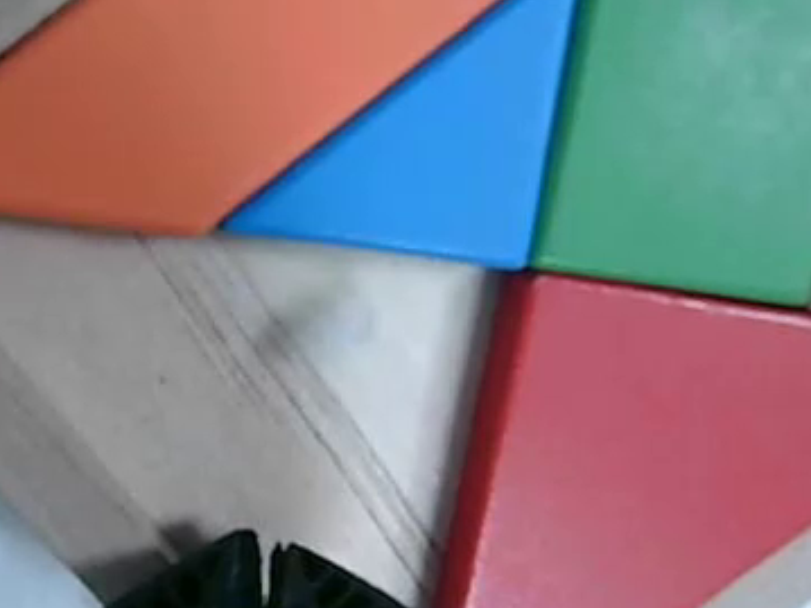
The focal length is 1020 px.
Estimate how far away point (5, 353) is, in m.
0.12
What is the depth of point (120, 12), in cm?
10.5
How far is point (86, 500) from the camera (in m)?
0.12
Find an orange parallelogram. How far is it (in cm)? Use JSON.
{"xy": [222, 46], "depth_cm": 10.8}
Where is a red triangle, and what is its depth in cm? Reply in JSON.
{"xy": [694, 464], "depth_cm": 13.0}
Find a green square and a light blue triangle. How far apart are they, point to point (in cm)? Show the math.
Green square: at (717, 114), depth ≈ 11.9 cm
Light blue triangle: at (434, 145), depth ≈ 11.4 cm
Offset across the image ≈ 3.4 cm
Depth offset = 11.9 - 11.4 = 0.5 cm
Distance = sqrt(offset across the image^2 + depth offset^2) = sqrt(3.4^2 + 0.5^2) = 3.4 cm
